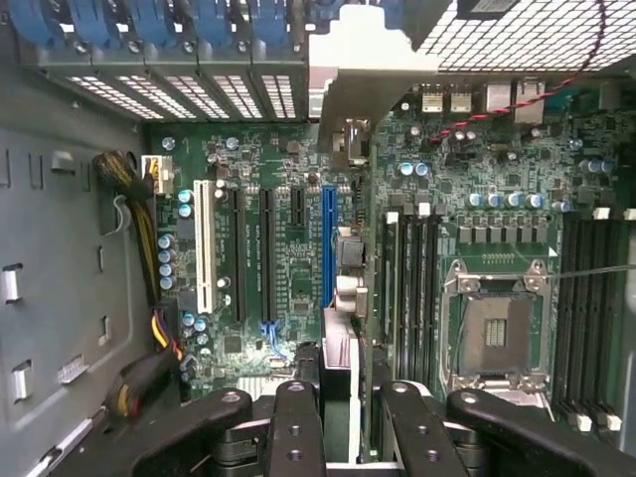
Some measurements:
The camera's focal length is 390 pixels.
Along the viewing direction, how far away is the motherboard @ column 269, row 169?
10.2 in.
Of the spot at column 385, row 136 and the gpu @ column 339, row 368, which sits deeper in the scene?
The spot at column 385, row 136.
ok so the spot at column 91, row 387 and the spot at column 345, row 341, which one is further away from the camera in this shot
The spot at column 91, row 387.
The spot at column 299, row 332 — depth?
10.6 in.
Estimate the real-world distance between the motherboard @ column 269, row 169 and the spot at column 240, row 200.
1.1 in.
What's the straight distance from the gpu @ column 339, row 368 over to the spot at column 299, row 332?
5.9 in.
